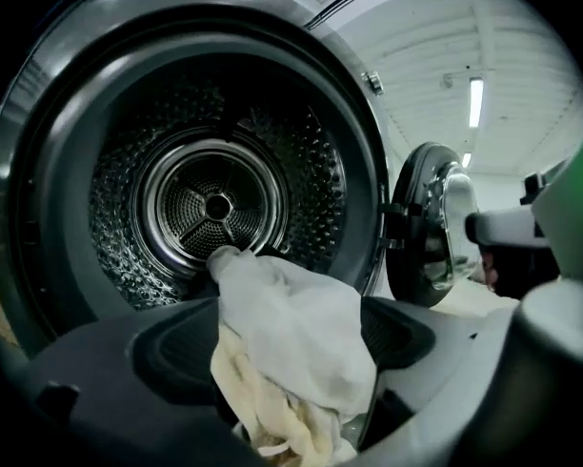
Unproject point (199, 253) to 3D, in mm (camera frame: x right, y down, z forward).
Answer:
(-343, 74, 481)

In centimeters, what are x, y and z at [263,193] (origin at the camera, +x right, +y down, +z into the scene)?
(-12.3, -17.2, 60.4)

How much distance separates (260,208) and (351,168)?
1.445 feet

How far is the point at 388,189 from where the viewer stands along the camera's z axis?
249mm

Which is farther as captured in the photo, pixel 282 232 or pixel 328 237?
pixel 282 232

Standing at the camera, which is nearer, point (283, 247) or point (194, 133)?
point (194, 133)

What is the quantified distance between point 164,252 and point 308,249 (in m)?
0.50

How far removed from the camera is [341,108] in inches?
6.14

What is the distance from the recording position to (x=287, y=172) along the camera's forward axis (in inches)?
21.56

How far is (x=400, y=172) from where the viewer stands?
24.2 cm

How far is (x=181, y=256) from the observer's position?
0.43 meters

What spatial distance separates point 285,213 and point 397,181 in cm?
45.0

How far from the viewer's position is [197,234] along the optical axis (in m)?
0.47

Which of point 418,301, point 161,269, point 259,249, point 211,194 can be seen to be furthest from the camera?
point 259,249

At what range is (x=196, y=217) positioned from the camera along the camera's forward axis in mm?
460

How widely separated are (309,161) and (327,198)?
137mm

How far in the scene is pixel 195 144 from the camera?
0.39m

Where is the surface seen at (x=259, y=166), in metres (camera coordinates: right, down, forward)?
(-0.131, -0.275, 0.546)

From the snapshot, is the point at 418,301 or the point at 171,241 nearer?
the point at 418,301

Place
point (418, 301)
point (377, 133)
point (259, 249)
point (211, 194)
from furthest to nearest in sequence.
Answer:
1. point (259, 249)
2. point (211, 194)
3. point (418, 301)
4. point (377, 133)

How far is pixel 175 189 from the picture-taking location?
403 millimetres

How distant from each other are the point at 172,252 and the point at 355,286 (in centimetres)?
55.5

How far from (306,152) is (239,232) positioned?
39.3 cm
